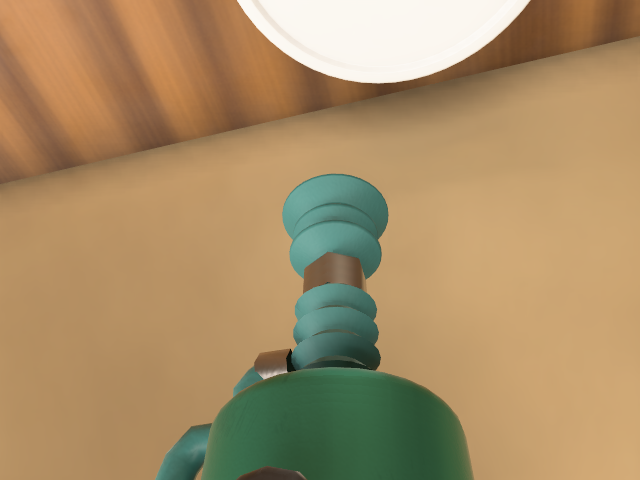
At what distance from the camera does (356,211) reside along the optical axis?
113 millimetres

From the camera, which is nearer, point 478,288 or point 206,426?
point 206,426

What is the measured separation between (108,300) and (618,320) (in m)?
0.210

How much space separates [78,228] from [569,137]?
26.3 centimetres

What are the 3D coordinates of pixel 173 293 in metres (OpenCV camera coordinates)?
(-0.066, 0.024, 0.239)

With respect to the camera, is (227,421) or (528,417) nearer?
(227,421)

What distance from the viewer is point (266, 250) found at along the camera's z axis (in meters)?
0.244

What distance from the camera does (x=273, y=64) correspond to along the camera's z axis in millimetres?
309

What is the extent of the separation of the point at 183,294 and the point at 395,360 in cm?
10.4

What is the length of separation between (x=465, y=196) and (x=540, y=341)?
81mm

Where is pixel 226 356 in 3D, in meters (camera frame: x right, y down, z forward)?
(-0.036, 0.045, 0.205)

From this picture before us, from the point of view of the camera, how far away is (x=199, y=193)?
29.5cm

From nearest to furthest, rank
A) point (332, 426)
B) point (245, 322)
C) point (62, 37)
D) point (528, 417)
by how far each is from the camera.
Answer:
point (332, 426) → point (528, 417) → point (245, 322) → point (62, 37)

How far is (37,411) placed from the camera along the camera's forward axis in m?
0.209

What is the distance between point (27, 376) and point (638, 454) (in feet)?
0.742

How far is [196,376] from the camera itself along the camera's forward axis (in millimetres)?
201

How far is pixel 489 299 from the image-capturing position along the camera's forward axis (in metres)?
0.192

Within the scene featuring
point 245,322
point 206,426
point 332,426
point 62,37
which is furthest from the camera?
point 62,37

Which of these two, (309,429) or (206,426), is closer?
(309,429)

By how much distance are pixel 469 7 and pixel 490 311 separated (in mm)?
114

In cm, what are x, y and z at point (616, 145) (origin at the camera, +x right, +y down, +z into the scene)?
(13.1, -4.2, 23.4)

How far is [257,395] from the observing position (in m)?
0.072

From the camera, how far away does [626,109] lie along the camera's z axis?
0.250 metres
